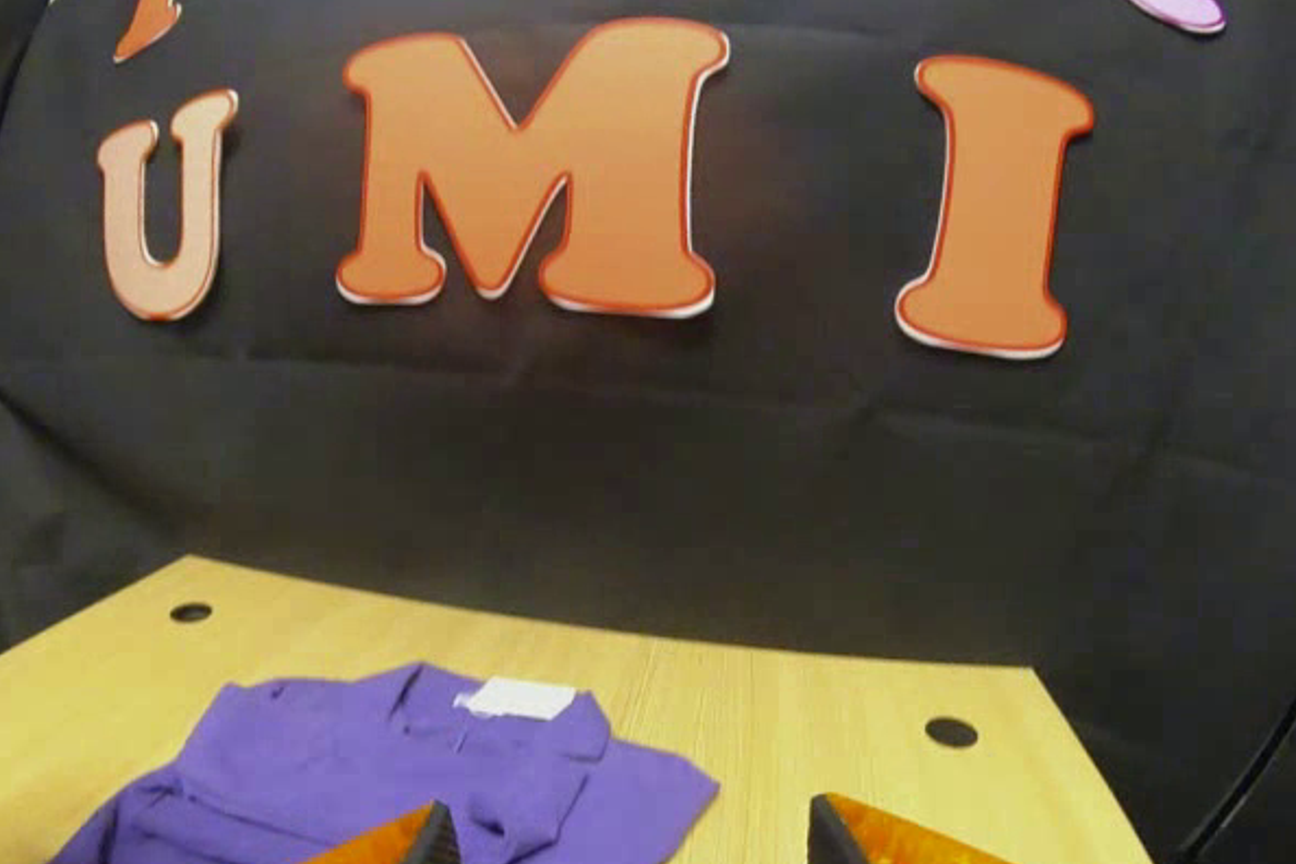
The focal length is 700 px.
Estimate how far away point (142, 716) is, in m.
0.515
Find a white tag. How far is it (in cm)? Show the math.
Location: (522, 699)
Endpoints: (461, 693), (570, 701)
Size in the image = sqrt((570 - 461)^2 + (701 - 693)^2) = 109 px
Actual size ≈ 10.1 cm
Distance = focal length * actual size / size in the image = 700 * 10.1 / 109 = 64.9 cm
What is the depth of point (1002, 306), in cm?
50.7
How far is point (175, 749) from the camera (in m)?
0.477
